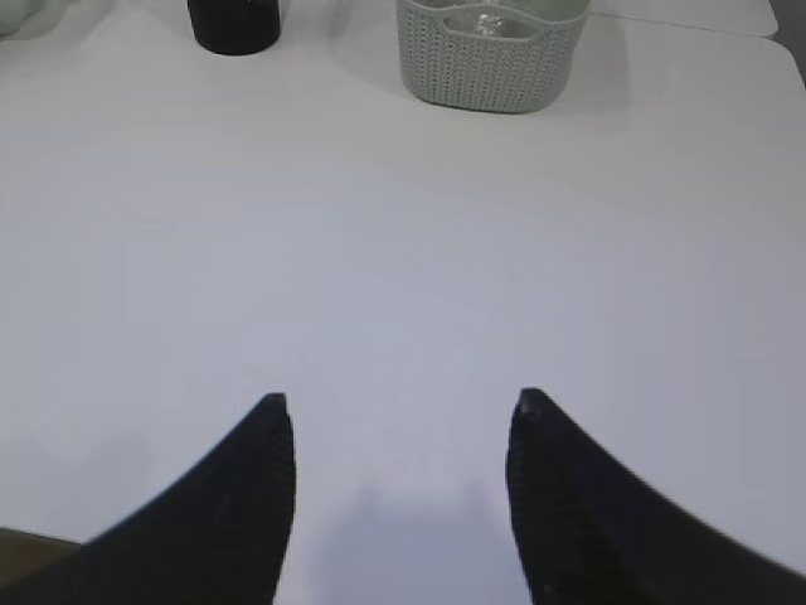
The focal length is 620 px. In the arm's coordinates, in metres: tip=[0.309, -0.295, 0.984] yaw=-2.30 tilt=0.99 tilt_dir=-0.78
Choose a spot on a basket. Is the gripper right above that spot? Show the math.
Basket: at (513, 69)
Where the gripper would land: (361, 569)
Offset right in the image: about 0.111 m
Offset up in the image: about 0.353 m
Image right, in the arm's axes = (cos(yaw), sin(yaw)) = (cos(-2.30), sin(-2.30)) = (-0.666, -0.746)
Image up, in the arm's axes = (-sin(yaw), cos(yaw)) = (0.746, -0.666)
Move = offset right * image right + offset up * image up = 0.111 * (-0.666, -0.746) + 0.353 * (0.746, -0.666) = (0.189, -0.318) m
Target = tip + move = (0.309, -0.295) + (0.189, -0.318) = (0.498, -0.613) m
Length of the move = sqrt(0.189^2 + (-0.318)^2) = 0.370 m
Lined up (within 0.02 m)? 0.370 >= 0.02, so no
